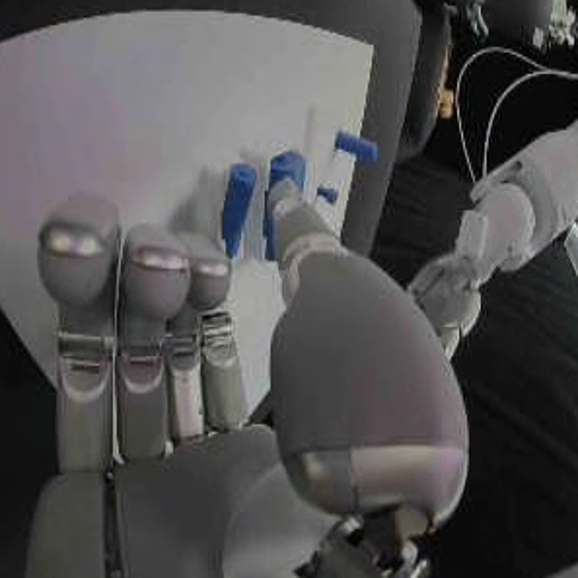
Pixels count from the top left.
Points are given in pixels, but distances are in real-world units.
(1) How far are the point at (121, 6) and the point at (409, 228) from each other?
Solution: 1.766 m
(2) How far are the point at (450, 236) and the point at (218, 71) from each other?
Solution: 1.918 m
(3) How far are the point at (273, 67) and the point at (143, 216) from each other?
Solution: 0.108 m
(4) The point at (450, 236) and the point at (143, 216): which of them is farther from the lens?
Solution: The point at (450, 236)
